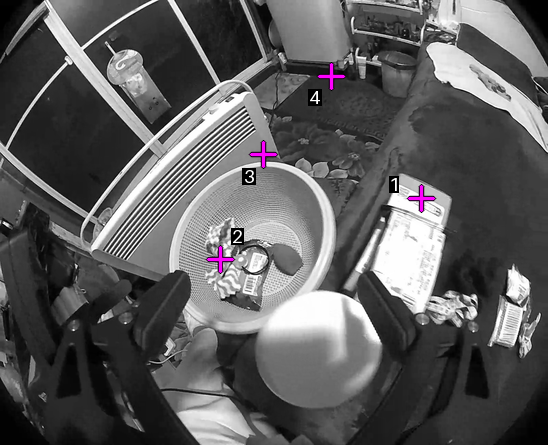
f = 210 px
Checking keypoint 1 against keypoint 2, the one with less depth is keypoint 1.
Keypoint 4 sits 1.278 meters from the camera.
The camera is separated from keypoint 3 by 0.764 meters.
